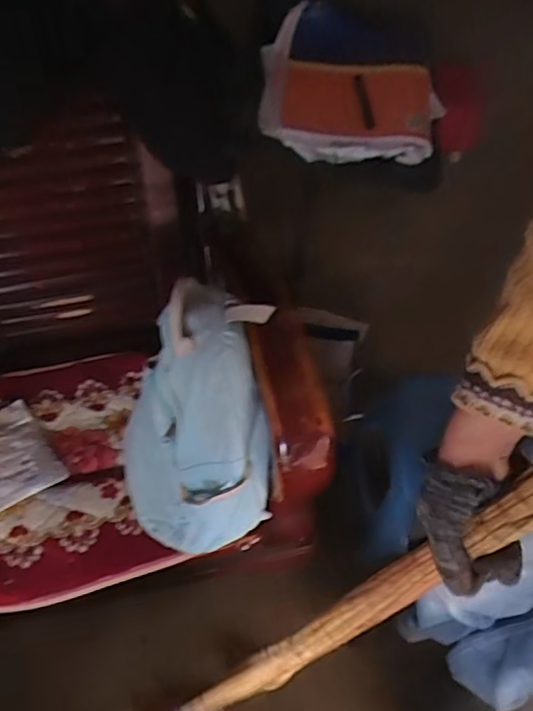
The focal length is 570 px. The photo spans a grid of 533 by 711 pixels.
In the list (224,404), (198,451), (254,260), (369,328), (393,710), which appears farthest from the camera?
(369,328)

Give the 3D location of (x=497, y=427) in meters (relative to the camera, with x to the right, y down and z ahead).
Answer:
(0.196, 0.064, 0.514)

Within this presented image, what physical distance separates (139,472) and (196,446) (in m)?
0.11

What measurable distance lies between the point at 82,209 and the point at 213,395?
1.570 feet

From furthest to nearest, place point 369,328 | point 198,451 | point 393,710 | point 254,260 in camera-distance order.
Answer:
point 369,328 > point 254,260 > point 393,710 > point 198,451

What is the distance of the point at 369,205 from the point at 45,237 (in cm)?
69.6

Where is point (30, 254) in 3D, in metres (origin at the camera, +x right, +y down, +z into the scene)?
(-0.429, -0.181, 1.020)

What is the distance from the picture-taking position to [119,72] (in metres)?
1.09

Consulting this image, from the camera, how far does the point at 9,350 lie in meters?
1.06

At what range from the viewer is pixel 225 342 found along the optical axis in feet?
2.57

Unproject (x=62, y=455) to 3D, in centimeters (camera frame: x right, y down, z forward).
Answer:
(-35.5, 17.4, 95.4)

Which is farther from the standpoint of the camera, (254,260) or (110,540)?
(254,260)

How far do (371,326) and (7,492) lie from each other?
3.525ft

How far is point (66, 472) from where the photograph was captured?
36.62 inches

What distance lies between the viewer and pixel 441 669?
999 mm

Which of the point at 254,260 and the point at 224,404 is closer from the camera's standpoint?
the point at 224,404

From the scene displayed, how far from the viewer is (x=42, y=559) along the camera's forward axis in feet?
2.71

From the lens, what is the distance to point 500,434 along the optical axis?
0.52 meters

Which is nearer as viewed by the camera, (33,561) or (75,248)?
(33,561)

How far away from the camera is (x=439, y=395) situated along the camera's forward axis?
107.1cm

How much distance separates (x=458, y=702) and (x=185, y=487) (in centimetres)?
63.7

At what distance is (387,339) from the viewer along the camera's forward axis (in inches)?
65.93
